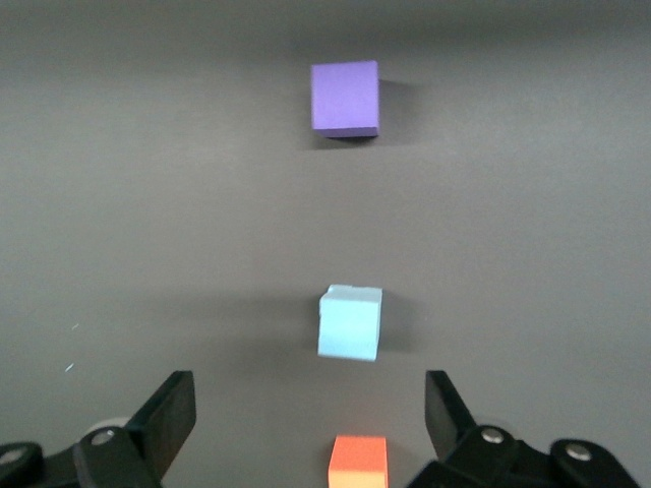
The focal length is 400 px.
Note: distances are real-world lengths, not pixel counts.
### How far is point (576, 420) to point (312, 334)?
31 cm.

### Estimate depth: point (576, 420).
43 cm.

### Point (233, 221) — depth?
47 cm.

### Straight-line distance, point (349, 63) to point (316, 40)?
8 cm.

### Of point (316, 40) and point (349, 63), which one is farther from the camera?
Point (316, 40).

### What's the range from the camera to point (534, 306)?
42 cm.

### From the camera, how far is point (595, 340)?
42 cm.

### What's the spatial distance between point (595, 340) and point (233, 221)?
42 cm.

